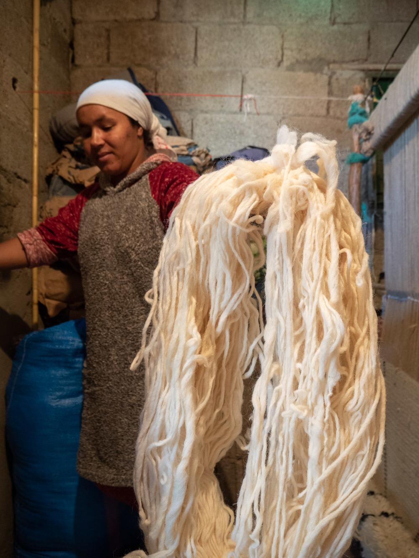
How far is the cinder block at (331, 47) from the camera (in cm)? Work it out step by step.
Opposite edges: (283, 50), (369, 45)
True span ≈ 35.8 cm
Span in the image = √((369 - 283)² + (50 - 45)²) = 86 px
Focal length ≈ 380 px
Depth = focal length · true span / span in the image = 380 · 35.8 / 86 = 158.2 cm
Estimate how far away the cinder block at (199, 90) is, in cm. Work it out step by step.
Opposite edges: (155, 89), (240, 90)
True span ≈ 35.7 cm
Span in the image = √((240 - 155)² + (90 - 89)²) = 85 px
Depth = focal length · true span / span in the image = 380 · 35.7 / 85 = 159.6 cm
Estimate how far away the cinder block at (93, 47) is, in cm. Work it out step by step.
Opposite edges: (91, 23), (91, 66)
True span ≈ 18.3 cm
Span in the image = 66 - 23 = 43 px
Depth = focal length · true span / span in the image = 380 · 18.3 / 43 = 161.7 cm
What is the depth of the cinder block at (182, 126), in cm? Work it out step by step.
Opposite edges: (183, 111), (183, 136)
True span ≈ 10.8 cm
Span in the image = 136 - 111 = 25 px
Depth = focal length · true span / span in the image = 380 · 10.8 / 25 = 164.2 cm
